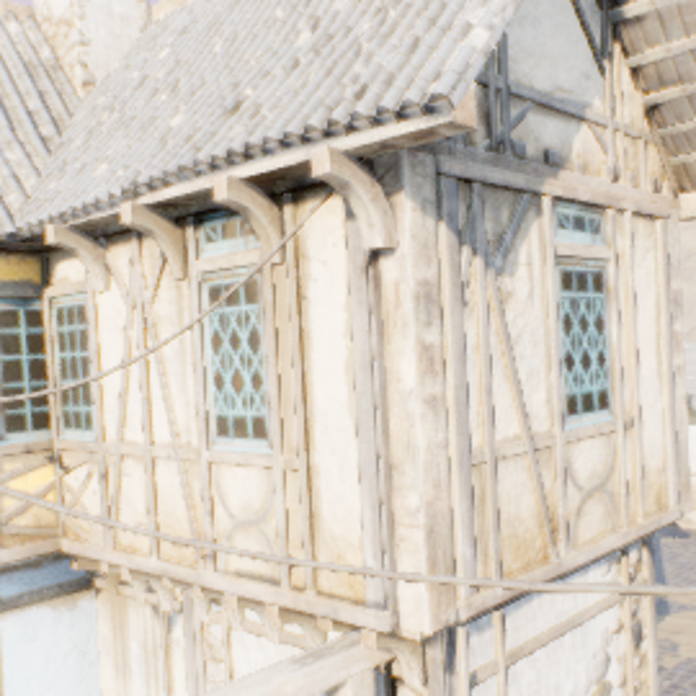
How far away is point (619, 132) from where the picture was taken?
284 inches

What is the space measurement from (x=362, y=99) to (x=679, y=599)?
15.9 metres

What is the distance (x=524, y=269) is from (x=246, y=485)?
2592 millimetres

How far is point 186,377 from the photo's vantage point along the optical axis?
6665mm

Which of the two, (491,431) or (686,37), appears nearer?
(491,431)

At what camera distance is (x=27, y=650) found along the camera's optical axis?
8601 millimetres

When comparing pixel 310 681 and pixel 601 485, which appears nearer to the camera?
pixel 310 681

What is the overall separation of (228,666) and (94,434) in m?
2.40

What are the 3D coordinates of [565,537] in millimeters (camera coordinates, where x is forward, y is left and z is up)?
(6132, -1688, -1453)

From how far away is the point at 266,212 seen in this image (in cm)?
563

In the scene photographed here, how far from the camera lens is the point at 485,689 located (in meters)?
5.75

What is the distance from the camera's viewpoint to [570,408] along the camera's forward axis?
20.7ft

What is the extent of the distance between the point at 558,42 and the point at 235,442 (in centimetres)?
407

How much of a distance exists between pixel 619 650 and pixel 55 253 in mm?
6378

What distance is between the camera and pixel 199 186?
19.0ft

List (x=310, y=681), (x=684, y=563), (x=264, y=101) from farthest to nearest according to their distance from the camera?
1. (x=684, y=563)
2. (x=264, y=101)
3. (x=310, y=681)

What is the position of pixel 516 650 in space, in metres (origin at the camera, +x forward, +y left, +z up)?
(5.97, -1.28, -2.25)

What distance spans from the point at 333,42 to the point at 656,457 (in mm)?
4553

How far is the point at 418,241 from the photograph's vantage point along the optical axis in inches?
202

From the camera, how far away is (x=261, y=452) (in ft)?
19.8

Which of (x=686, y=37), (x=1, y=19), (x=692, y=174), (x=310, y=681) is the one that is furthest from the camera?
(x=1, y=19)

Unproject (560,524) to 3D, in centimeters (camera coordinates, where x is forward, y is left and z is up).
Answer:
(610, -164, -135)
